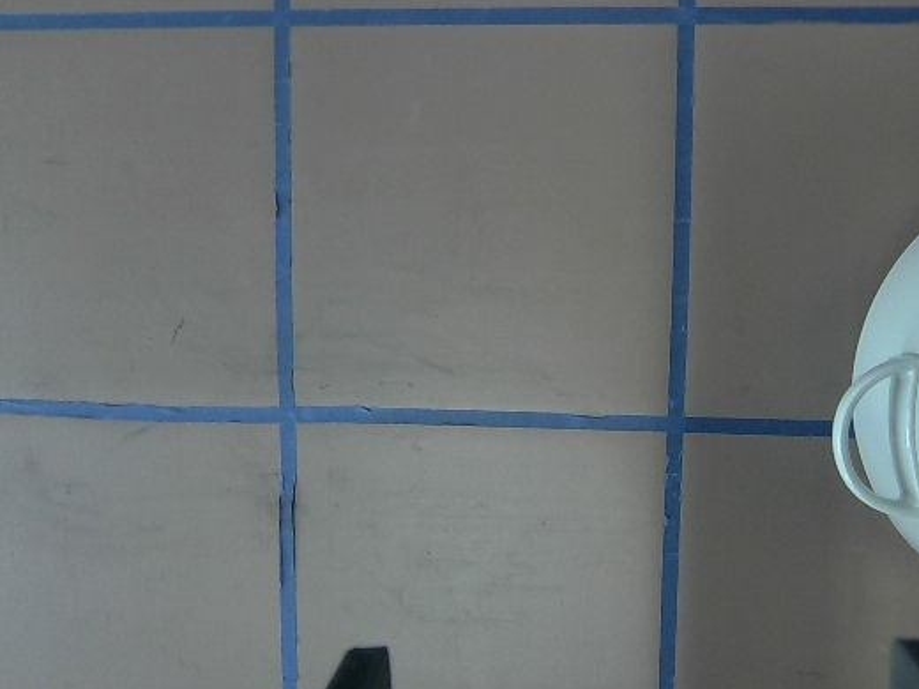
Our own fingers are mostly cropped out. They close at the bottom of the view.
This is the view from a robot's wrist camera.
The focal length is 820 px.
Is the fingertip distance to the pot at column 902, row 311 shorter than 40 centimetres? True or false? true
